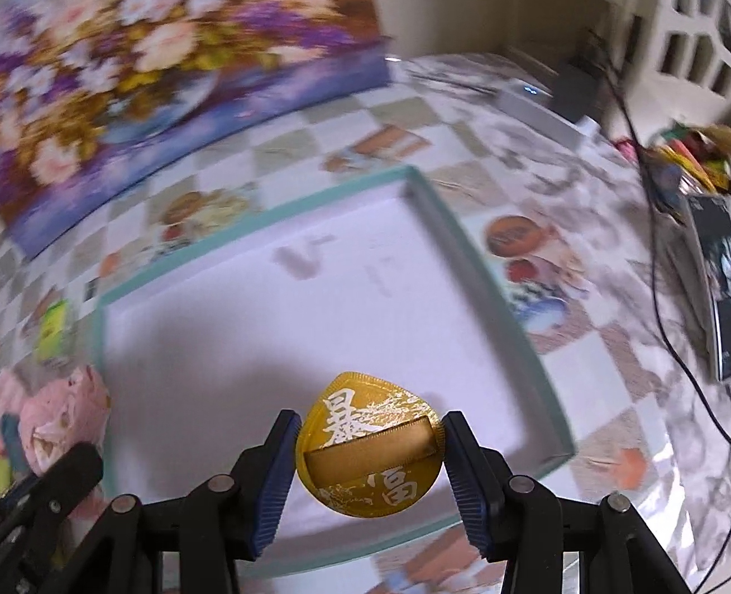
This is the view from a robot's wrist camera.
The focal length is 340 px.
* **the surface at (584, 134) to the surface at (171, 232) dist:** 44cm.
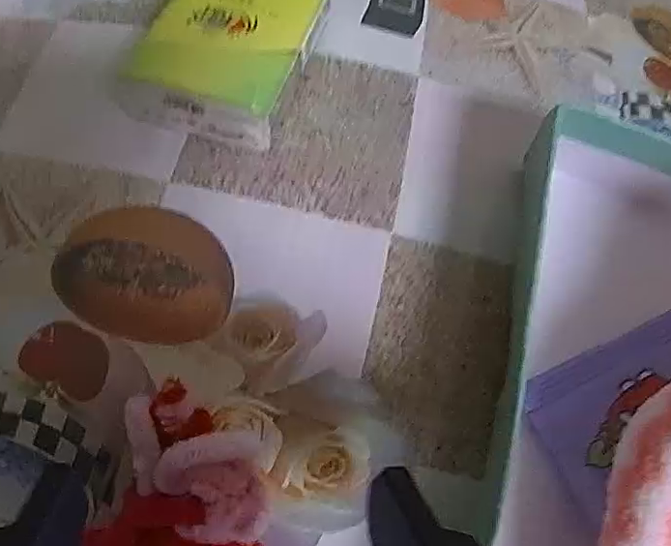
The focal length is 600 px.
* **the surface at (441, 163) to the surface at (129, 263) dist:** 10cm.
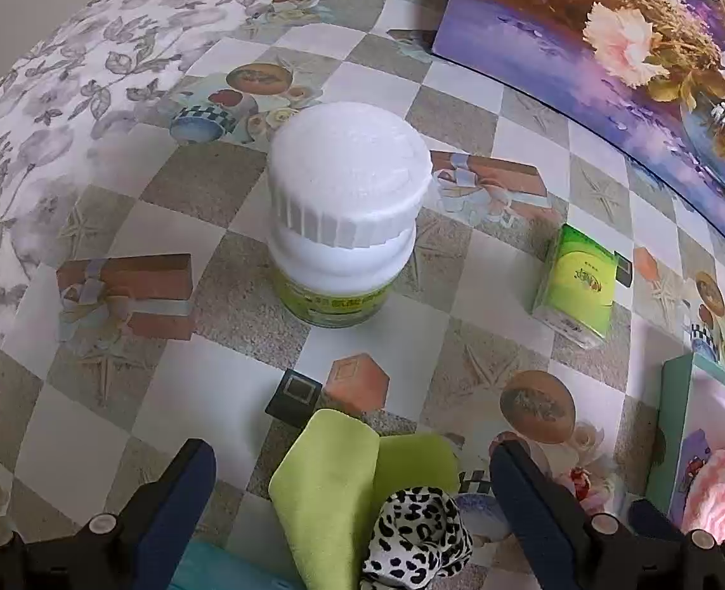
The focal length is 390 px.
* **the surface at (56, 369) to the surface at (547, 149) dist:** 38cm.
